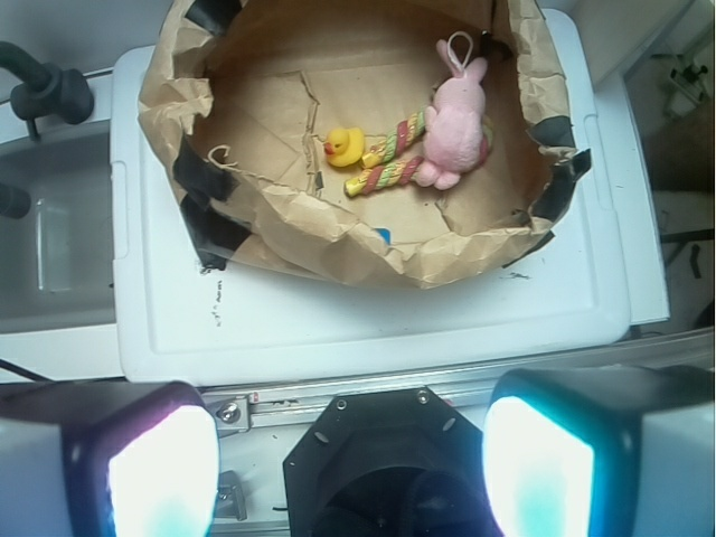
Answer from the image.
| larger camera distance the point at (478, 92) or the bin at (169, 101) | the point at (478, 92) |
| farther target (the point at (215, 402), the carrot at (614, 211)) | not visible |
